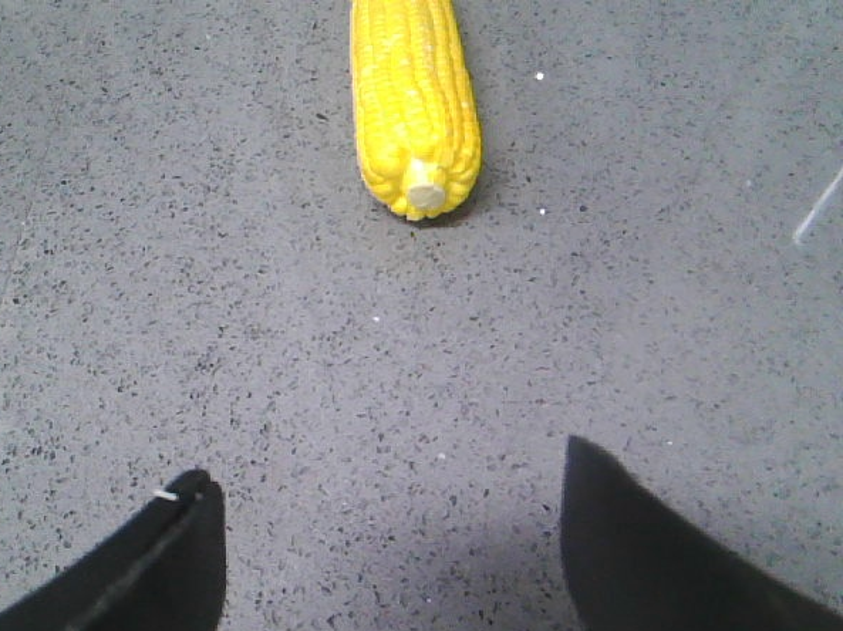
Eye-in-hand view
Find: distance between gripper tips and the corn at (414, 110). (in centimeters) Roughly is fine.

about 19 cm

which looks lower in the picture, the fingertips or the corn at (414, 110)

the fingertips

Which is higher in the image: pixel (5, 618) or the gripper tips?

the gripper tips

